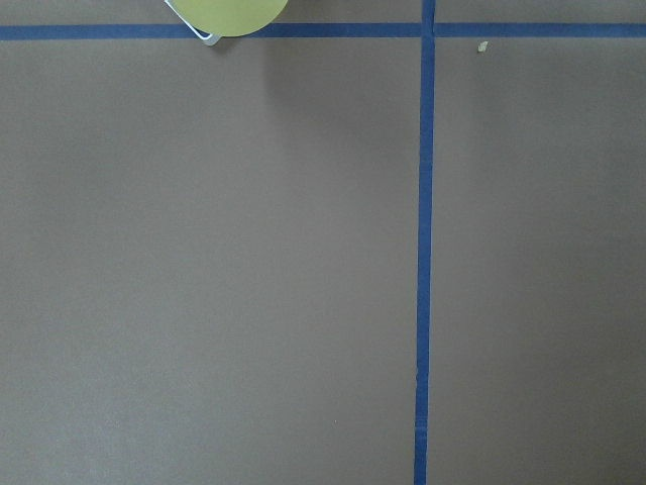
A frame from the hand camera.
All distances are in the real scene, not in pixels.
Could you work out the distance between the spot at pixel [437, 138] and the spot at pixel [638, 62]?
~156 millimetres
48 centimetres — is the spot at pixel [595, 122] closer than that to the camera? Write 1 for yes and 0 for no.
1
